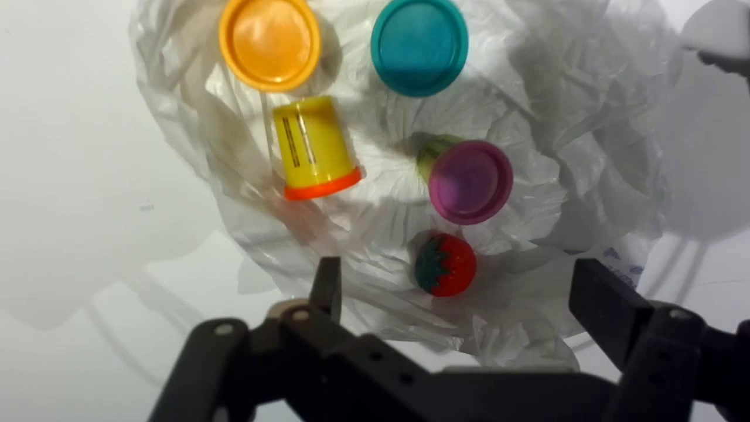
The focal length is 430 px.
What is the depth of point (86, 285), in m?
0.331
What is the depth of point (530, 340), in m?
0.271
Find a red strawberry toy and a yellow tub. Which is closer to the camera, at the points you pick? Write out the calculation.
Red strawberry toy: at (447, 265), depth ≈ 29.5 cm
Yellow tub: at (316, 144), depth ≈ 25.2 cm
Depths: 25.2 < 29.5
Answer: yellow tub
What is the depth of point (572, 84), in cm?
25.0
